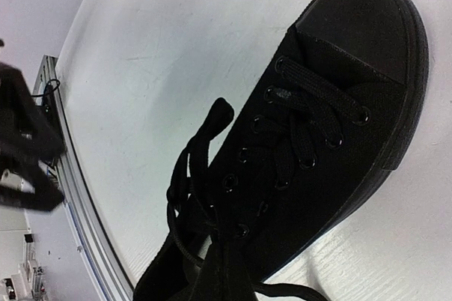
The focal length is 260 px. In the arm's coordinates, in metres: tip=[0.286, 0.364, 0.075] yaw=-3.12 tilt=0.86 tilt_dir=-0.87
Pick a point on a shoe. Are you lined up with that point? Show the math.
Shoe: pixel (323, 128)
Where the gripper would land if it went straight down: (270, 231)
Error right in the image ≈ 0.030 m
Error up in the image ≈ 0.050 m
Image right, in the arm's axes = (cos(yaw), sin(yaw)) = (cos(-3.12), sin(-3.12)) = (-1.000, -0.022)
Image up, in the arm's axes = (-sin(yaw), cos(yaw)) = (0.022, -1.000)
Move = error right · image right + error up · image up = 0.030 · (-1.000, -0.022) + 0.050 · (0.022, -1.000) = (-0.029, -0.051) m
Target = tip + move = (0.286, 0.364) + (-0.029, -0.051) = (0.257, 0.313) m
Distance to move = √((-0.029)² + (-0.051)²) = 0.059 m
Lined up (within 0.02 m)? 0.059 ≥ 0.02, so no
